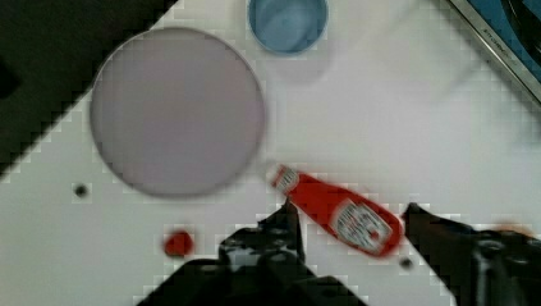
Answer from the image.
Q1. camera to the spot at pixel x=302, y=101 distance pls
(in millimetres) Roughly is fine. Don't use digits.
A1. five hundred seventy-two millimetres

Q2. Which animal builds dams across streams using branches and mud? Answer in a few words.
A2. The beaver

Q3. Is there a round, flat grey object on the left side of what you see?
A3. Yes, there is a round, flat grey object on the left side.

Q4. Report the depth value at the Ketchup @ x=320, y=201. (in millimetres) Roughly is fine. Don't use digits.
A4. five hundred thirty-three millimetres

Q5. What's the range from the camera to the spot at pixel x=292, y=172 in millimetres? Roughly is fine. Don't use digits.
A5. five hundred sixty millimetres

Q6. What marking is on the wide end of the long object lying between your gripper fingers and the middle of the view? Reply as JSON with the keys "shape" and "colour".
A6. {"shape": "roundish label", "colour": "whitish"}

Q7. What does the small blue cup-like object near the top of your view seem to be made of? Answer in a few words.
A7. Probably plastic

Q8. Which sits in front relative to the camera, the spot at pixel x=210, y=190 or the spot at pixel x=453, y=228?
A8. the spot at pixel x=453, y=228

